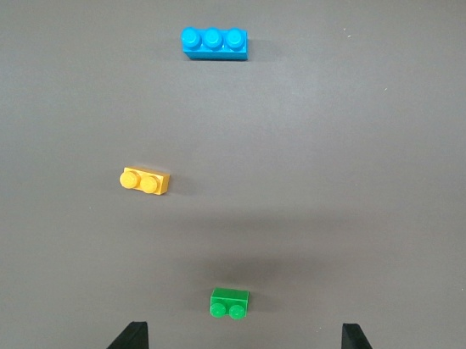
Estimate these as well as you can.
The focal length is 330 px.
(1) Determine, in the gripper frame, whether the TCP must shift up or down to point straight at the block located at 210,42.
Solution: Up.
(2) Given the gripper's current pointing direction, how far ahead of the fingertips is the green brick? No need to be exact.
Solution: 38 cm.
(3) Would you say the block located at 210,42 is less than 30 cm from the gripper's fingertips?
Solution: No.
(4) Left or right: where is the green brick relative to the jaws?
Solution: Left.
